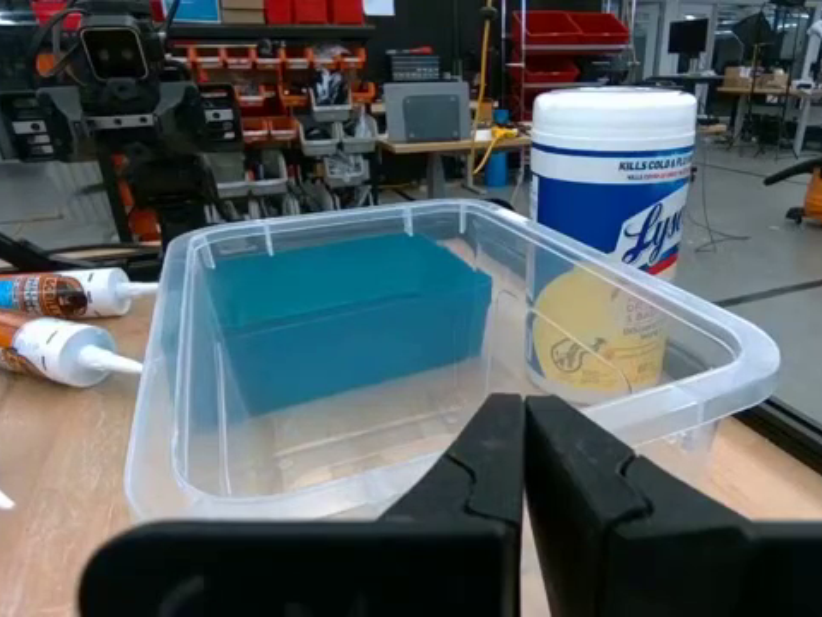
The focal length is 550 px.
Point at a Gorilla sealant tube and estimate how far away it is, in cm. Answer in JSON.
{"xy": [50, 348], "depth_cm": 41.6}
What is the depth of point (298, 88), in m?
2.098
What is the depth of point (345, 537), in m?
0.034
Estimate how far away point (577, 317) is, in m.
0.280
